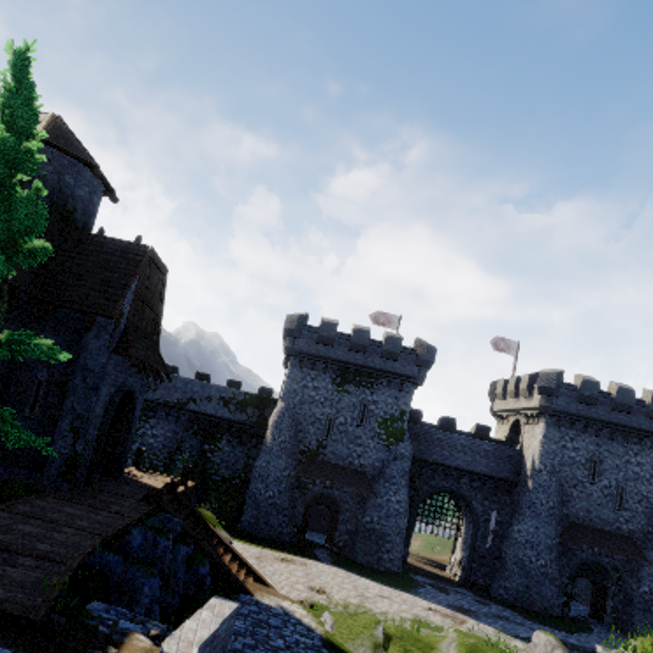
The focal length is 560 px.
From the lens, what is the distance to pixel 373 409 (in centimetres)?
4427

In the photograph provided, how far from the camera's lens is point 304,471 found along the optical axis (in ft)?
138

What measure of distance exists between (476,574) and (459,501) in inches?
235

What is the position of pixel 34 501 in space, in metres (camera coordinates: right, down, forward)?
(-8.18, 4.91, 14.63)

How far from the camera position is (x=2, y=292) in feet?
49.0

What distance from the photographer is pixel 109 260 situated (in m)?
19.7

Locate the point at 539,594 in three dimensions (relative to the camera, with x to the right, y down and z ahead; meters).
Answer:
(14.70, 19.00, 41.72)

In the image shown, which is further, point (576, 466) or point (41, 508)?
point (576, 466)

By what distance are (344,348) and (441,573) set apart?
20.9 m

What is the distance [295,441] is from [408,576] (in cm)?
1244

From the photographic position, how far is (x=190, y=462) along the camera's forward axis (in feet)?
145

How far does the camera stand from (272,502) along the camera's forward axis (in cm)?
4128

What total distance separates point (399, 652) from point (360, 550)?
26.1 meters

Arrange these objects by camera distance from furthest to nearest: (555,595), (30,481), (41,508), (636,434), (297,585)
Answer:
(636,434) → (555,595) → (297,585) → (30,481) → (41,508)

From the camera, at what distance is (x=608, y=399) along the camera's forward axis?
45.5m

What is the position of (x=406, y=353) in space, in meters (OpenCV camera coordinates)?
(5.88, 2.21, 44.78)

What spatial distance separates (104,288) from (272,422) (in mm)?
26177

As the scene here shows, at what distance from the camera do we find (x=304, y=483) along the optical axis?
42.8 metres

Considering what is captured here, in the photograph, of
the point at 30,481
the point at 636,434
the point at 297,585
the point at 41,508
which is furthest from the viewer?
the point at 636,434

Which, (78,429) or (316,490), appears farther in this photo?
(316,490)

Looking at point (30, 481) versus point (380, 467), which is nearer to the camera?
point (30, 481)

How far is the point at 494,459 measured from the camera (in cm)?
4719

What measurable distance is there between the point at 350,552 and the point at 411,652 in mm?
26393
